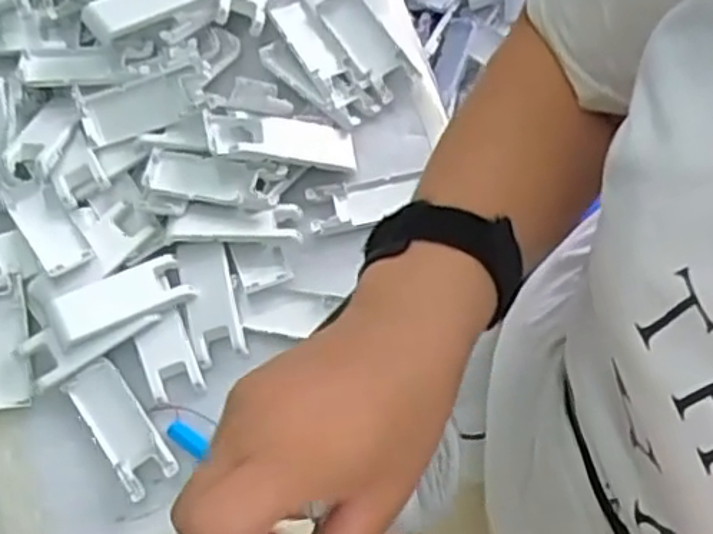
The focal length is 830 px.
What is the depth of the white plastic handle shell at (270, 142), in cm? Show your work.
Edge pixels: (205, 129), (354, 149)
Physical size: about 12.1 cm
Size in pixels = sqrt((354 - 205)^2 + (149 - 129)^2) = 150 px
Distance from the camera = focal length * physical size / size in pixels = 830 * 12.1 / 150 = 67.0 cm
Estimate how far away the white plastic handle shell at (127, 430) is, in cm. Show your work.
Edge pixels: (71, 378), (145, 497)
Physical size: about 10.2 cm
Size in pixels = sqrt((145 - 71)^2 + (497 - 378)^2) = 140 px
Distance from the camera = focal length * physical size / size in pixels = 830 * 10.2 / 140 = 60.5 cm
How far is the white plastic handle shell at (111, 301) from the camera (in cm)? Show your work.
Edge pixels: (58, 339), (191, 287)
Physical size: about 10.7 cm
Size in pixels = sqrt((191 - 58)^2 + (339 - 287)^2) = 143 px
Distance from the camera = focal length * physical size / size in pixels = 830 * 10.7 / 143 = 62.1 cm
